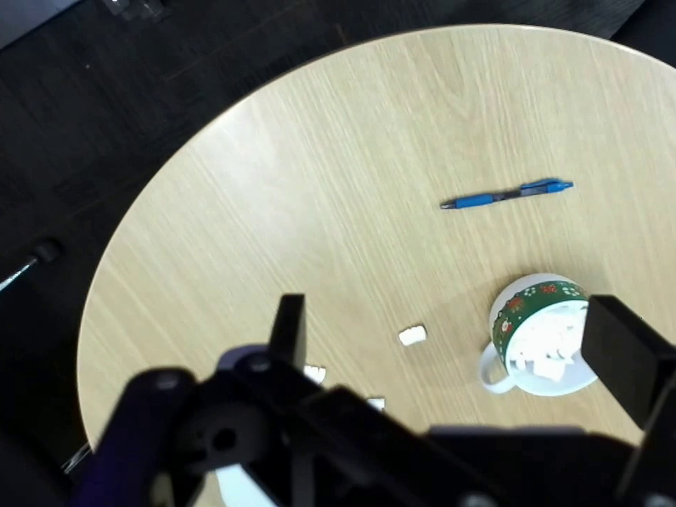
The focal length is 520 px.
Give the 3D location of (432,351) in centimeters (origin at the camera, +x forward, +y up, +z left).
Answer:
(64.2, -12.2, -11.8)

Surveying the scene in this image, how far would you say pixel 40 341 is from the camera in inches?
56.68

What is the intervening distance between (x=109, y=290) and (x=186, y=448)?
50.6 cm

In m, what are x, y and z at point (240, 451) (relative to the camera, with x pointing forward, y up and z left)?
(0.116, -0.044, 0.022)

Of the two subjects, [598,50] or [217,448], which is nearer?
[217,448]

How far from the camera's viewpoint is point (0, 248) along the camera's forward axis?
1311 mm

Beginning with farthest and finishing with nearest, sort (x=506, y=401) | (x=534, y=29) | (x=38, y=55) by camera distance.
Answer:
(x=38, y=55) → (x=506, y=401) → (x=534, y=29)

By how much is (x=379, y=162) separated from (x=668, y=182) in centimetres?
32.2

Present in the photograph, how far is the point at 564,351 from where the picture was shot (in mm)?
584

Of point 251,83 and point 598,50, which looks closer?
point 598,50

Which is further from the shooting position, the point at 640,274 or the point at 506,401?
the point at 506,401

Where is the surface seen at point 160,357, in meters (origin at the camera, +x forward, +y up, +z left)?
(0.610, -0.122, 0.209)

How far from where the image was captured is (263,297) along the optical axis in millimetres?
586

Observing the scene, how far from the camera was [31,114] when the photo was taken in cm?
117.3

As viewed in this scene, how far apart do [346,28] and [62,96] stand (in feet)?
2.133

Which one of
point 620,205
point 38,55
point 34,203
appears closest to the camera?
point 620,205

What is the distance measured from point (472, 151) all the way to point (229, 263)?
28.3 cm

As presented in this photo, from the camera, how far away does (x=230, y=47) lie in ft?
3.746

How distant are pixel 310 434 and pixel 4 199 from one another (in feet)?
4.667

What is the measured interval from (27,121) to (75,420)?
89.4cm

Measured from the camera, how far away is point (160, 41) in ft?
3.694

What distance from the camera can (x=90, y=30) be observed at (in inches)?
43.57

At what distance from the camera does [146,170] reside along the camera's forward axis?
1.251m
